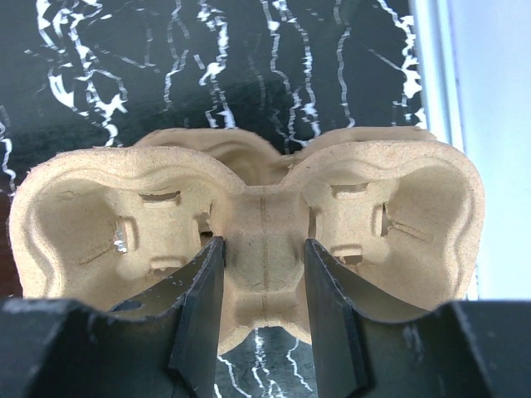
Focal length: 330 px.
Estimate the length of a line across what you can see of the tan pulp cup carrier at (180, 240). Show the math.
True size ≈ 19.4 cm
Opposite edges: (12, 242), (479, 238)
Size in pixels = √((479 − 12)² + (242 − 238)²) = 467 px
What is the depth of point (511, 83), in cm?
25.8
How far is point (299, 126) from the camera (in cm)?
26.4
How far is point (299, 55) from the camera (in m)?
0.256
